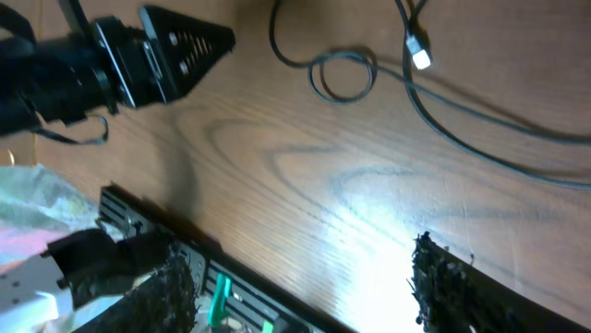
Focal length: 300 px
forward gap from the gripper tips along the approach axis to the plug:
22.4cm
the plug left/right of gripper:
right
